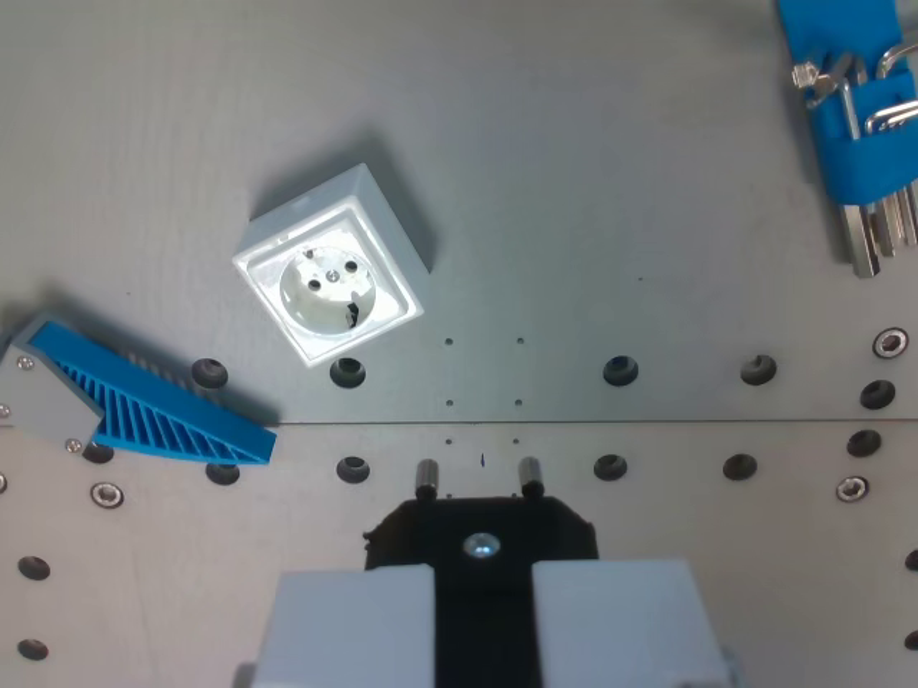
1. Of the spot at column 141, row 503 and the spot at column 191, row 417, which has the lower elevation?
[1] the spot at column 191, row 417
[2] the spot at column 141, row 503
[2]
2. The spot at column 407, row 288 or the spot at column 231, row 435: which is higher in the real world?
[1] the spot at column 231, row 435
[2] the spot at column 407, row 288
[2]
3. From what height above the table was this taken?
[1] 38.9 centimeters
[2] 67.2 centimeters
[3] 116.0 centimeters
[1]
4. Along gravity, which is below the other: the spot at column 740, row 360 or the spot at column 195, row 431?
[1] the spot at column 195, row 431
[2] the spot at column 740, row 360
[2]
